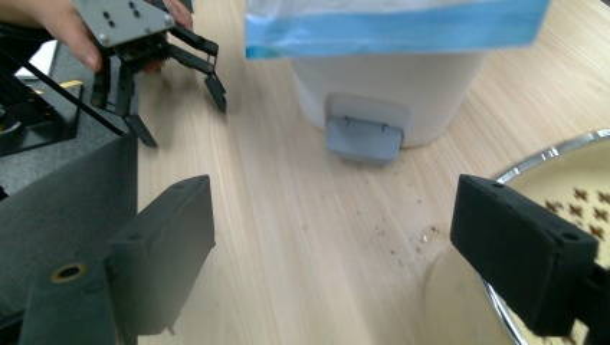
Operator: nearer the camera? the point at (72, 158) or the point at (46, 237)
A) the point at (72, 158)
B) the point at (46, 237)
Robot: B
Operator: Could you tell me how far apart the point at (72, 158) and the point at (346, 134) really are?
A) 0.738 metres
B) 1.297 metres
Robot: B
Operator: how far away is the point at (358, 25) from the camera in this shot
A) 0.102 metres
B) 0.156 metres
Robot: B
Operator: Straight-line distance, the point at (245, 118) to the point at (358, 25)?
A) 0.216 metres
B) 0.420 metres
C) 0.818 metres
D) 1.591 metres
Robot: A
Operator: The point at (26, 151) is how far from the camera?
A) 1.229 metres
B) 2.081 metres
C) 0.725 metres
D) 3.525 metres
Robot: A
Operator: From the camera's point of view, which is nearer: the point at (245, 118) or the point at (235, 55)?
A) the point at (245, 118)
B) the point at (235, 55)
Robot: A
